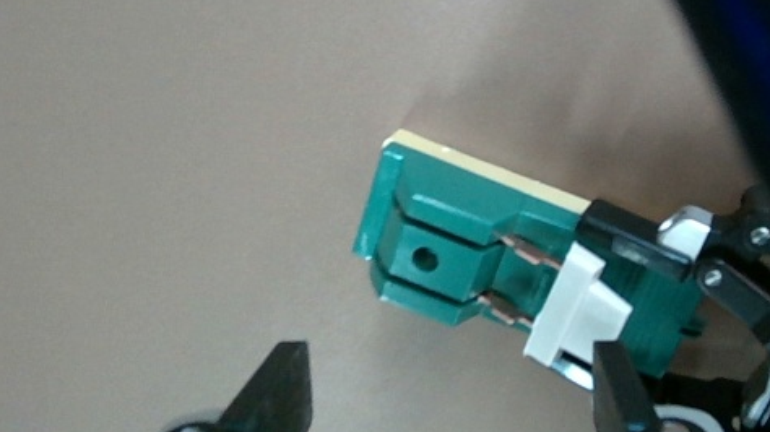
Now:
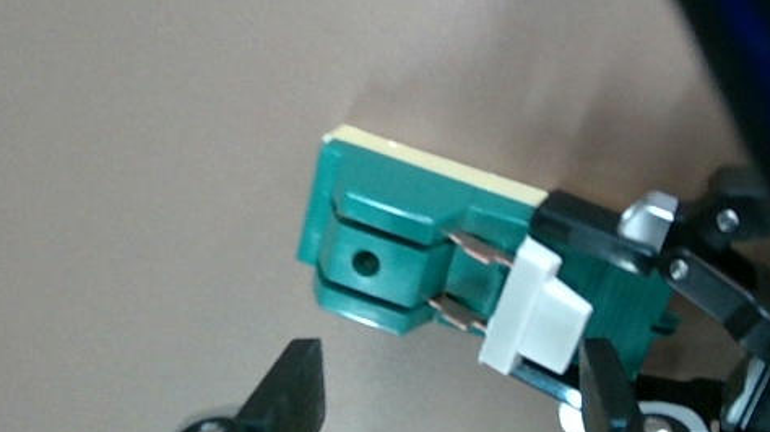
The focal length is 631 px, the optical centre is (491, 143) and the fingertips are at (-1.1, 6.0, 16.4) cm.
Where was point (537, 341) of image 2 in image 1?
[579, 338]
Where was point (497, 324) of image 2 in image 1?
[543, 320]
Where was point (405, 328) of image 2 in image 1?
[456, 320]
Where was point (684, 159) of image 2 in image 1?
[720, 176]
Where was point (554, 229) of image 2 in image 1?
[598, 236]
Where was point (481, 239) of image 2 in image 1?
[530, 242]
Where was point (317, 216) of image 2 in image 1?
[375, 214]
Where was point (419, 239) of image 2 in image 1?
[476, 239]
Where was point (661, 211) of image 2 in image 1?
[697, 224]
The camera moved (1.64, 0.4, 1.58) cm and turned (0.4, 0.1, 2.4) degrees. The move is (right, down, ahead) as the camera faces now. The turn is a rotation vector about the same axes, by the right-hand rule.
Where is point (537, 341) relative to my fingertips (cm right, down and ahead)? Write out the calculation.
Same point in image 1: (579, 338)
Lens distortion: small
Without the rotation = (579, 338) rotated by (-0.4, -0.1, -2.4) degrees = (586, 339)
Shift in x = 586 - 537 = 49 px
Pixels from centre = 586 - 491 = 95 px
Depth = (focal length * move right - pixels from centre * move ahead) / shift = (631 * 1.64 - 95 * 1.58) / 49 = (1034.84 - 150.1) / 49 = 884.74 / 49 = 18.1 cm
Right of the camera = (x - centre x) * depth / focal length = (537 - 491) * 18.1 / 631 = 1.3 cm
Down from the camera = (y - centre y) * depth / focal length = (341 - 143) * 18.1 / 631 = 5.7 cm
Offset = (right, down, depth) - fingertips = (1.3, 5.7, 18.1) - (-1.1, 6.0, 16.4) = (2.4, -0.3, 1.7) cm
Would closing now pinch that exact spot? no
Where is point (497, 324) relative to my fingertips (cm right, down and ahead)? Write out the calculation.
Same point in image 1: (543, 320)
Lens distortion: small
Without the rotation = (543, 320) rotated by (-0.4, -0.1, -2.4) degrees = (549, 322)
Shift in x = 549 - 497 = 52 px
Pixels from centre = 549 - 491 = 58 px
Depth = (focal length * move right - pixels from centre * move ahead) / shift = (631 * 1.64 - 58 * 1.58) / 52 = (1034.84 - 91.64) / 52 = 943.2 / 52 = 18.1 cm
Right of the camera = (x - centre x) * depth / focal length = (497 - 491) * 18.1 / 631 = 0.2 cm
Down from the camera = (y - centre y) * depth / focal length = (324 - 143) * 18.1 / 631 = 5.2 cm
Offset = (right, down, depth) - fingertips = (0.2, 5.2, 18.1) - (-1.1, 6.0, 16.4) = (1.3, -0.8, 1.7) cm
Would closing now pinch that exact spot? no
